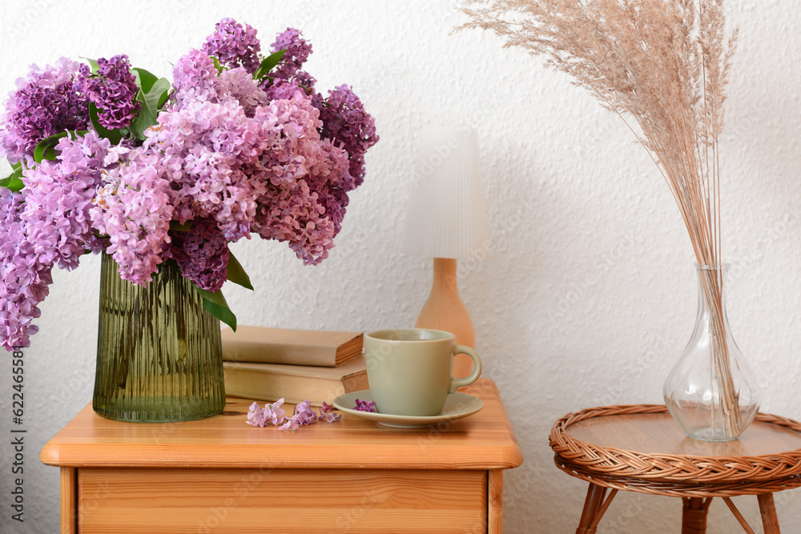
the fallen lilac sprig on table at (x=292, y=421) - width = 0.039 meters
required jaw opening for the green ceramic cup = 0.092 meters
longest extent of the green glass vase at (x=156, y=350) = 0.191 meters
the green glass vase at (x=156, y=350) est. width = 0.135 meters
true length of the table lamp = 0.314 meters
